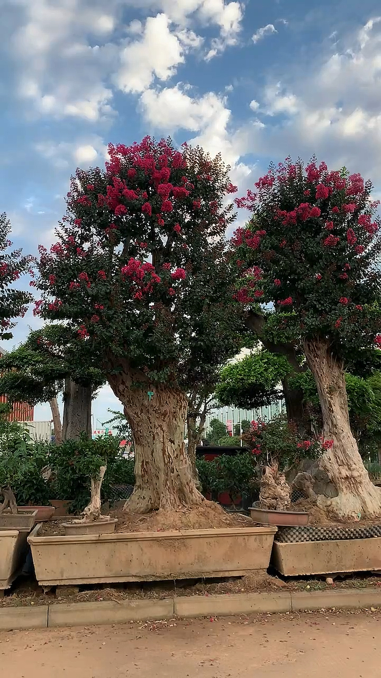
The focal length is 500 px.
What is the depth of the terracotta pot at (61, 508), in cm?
761.3
